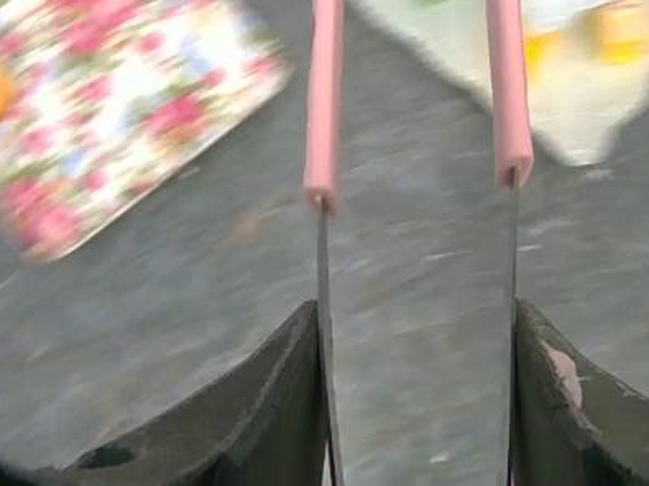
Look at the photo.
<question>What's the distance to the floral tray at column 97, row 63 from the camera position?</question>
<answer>527 mm.</answer>
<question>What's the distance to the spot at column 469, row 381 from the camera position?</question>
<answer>461 mm.</answer>
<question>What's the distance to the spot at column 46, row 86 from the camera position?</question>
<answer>528 mm.</answer>
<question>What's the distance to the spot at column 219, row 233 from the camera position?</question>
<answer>499 mm.</answer>
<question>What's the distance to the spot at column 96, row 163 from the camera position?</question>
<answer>513 mm.</answer>
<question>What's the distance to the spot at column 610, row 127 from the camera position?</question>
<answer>461 mm.</answer>
